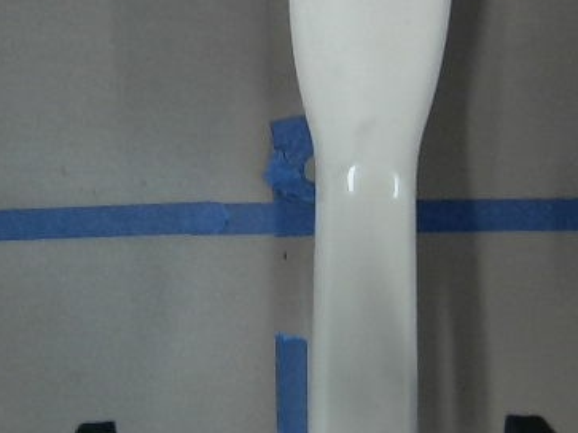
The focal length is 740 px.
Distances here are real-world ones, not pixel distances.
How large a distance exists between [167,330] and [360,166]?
10.0 centimetres

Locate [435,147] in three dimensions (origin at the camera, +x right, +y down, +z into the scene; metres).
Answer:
(0.047, -0.022, 0.239)

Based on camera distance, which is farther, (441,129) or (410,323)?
(441,129)

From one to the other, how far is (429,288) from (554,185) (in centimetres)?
5.2

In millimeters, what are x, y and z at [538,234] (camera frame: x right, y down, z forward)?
(80, 6, 242)

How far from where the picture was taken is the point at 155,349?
0.250 m

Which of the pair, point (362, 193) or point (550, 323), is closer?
point (362, 193)

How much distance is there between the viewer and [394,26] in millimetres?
182

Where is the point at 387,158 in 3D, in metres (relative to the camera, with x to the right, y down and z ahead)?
(0.025, -0.015, 0.187)

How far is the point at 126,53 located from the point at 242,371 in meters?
0.112

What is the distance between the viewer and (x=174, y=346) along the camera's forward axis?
0.250 meters

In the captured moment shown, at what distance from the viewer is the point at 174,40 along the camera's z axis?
23.5cm

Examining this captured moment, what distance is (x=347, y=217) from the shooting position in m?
0.187

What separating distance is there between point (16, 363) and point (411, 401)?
0.137 meters

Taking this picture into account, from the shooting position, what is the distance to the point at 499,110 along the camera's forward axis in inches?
9.33

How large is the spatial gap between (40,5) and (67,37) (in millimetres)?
14

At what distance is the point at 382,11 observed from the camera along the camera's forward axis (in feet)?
0.593

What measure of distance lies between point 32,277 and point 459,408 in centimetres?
14.9

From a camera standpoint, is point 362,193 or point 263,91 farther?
point 263,91

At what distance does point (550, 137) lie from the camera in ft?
0.781

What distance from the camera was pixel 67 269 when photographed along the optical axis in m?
0.247
